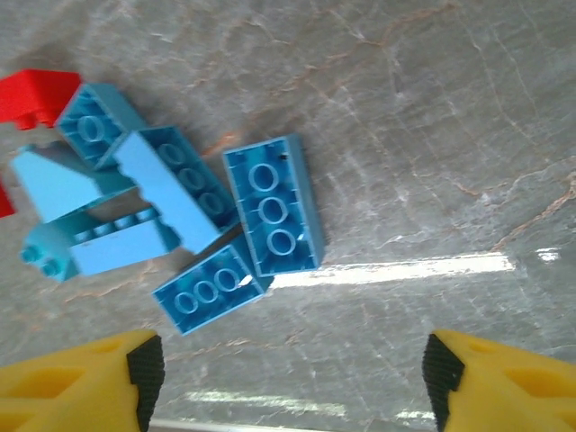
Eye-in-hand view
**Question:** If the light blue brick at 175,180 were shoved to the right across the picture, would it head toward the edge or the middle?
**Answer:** the middle

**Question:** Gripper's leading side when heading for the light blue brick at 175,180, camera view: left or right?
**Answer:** left

